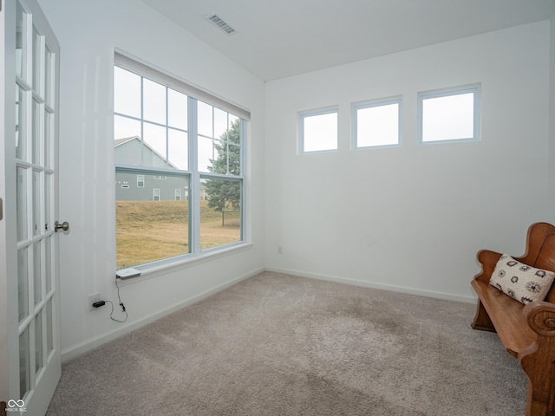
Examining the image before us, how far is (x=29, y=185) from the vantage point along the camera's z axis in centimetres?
133

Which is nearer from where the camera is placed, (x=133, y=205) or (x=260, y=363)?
(x=260, y=363)

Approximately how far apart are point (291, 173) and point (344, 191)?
32.6 inches

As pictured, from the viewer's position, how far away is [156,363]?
1877 mm

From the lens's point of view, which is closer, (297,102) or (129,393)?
(129,393)

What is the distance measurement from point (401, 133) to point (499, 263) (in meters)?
1.77

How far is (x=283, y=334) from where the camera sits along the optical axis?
7.48 feet

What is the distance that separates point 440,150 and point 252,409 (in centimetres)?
311

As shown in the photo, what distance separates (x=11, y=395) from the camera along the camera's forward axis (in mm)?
1055

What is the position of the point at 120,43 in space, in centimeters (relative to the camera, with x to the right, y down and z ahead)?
(-129, -135, 224)

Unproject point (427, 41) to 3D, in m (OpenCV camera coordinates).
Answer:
(1.67, -1.86, 3.04)

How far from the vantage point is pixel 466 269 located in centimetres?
302

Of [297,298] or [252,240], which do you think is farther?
[252,240]

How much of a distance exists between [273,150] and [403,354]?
3.05 metres

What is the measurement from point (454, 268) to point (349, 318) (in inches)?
56.5

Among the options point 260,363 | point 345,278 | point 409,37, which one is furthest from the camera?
point 345,278

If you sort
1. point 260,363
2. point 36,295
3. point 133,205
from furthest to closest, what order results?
1. point 133,205
2. point 260,363
3. point 36,295

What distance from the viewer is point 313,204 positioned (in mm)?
3852

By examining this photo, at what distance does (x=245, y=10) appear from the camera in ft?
8.35

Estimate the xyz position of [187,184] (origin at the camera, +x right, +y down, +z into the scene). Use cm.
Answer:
(-98, -26, 298)

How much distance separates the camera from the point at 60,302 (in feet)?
5.99

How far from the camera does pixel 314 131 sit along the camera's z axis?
12.9 feet

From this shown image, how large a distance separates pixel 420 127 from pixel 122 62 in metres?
3.16
